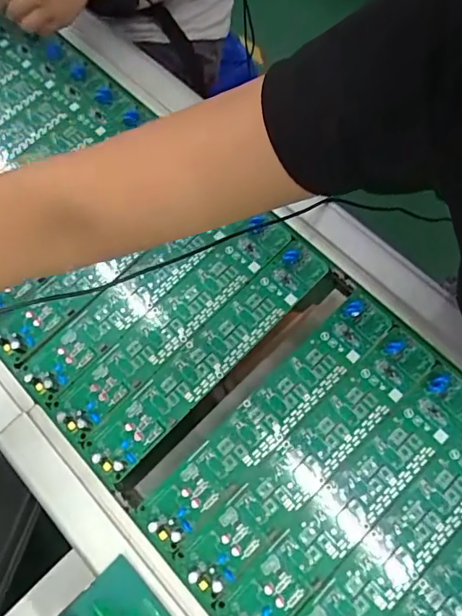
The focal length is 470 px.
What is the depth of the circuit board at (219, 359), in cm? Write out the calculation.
Endpoints: (312, 250), (94, 470)
True span: about 28.3 cm
Apparent span = sqrt((312 - 94)^2 + (470 - 250)^2) = 310 px
Depth = focal length * true span / apparent span = 470 * 28.3 / 310 = 42.9 cm
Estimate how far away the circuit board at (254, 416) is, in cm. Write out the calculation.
Endpoints: (372, 302), (151, 537)
True span: about 28.1 cm
Apparent span = sqrt((372 - 151)^2 + (537 - 302)^2) = 323 px
Depth = focal length * true span / apparent span = 470 * 28.1 / 323 = 40.9 cm
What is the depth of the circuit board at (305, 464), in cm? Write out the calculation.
Endpoints: (407, 334), (195, 595)
True span: about 28.6 cm
Apparent span = sqrt((407 - 195)^2 + (595 - 334)^2) = 336 px
Depth = focal length * true span / apparent span = 470 * 28.6 / 336 = 40.0 cm
